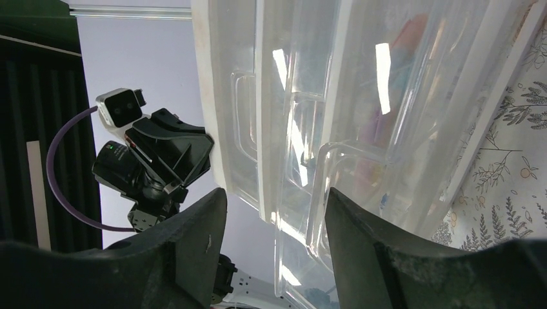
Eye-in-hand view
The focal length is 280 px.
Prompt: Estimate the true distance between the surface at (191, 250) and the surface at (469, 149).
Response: 0.303 m.

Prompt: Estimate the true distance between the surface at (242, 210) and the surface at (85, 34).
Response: 0.786 m.

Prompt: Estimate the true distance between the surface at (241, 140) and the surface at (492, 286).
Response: 0.279 m.

